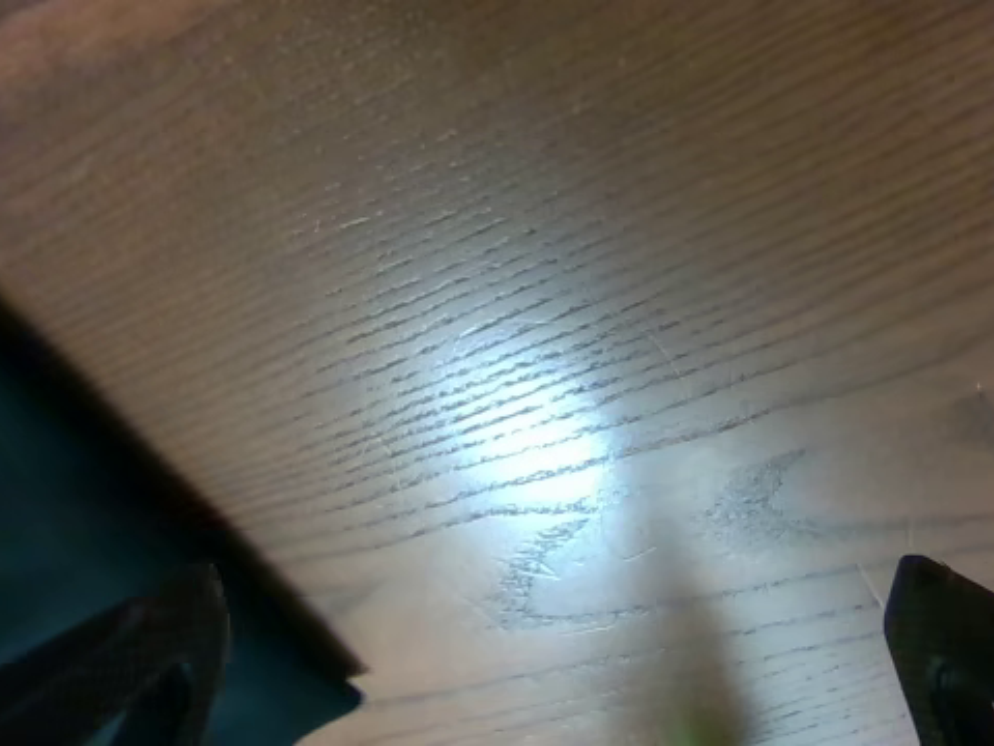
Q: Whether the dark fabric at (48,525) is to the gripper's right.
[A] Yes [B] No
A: B
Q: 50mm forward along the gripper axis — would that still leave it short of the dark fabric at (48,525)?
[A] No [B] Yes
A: B
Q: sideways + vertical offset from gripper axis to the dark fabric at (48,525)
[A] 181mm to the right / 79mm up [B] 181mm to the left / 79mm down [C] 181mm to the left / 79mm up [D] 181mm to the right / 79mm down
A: B
